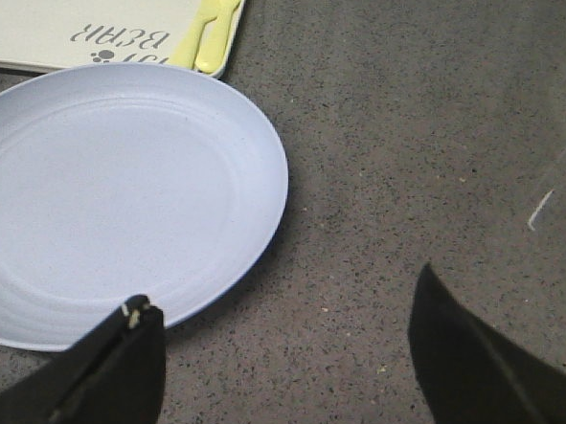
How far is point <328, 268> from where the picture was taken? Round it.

12 in

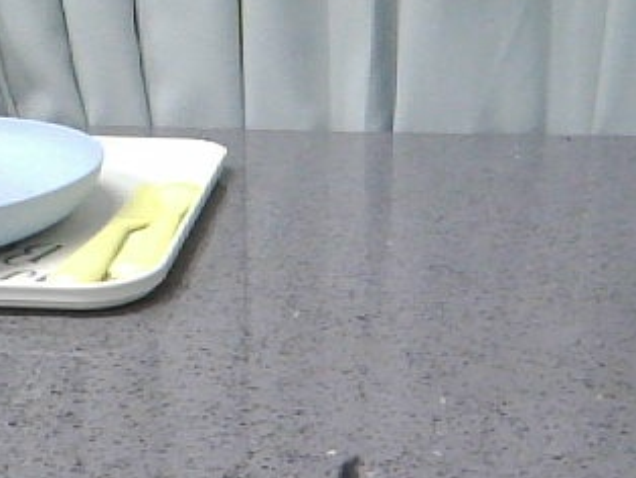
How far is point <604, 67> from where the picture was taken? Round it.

28 in

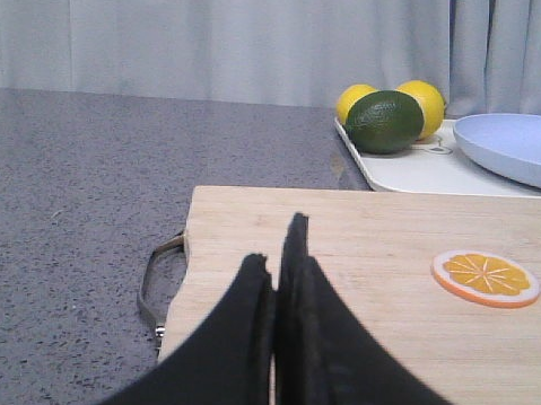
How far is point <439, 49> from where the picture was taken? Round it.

29 in

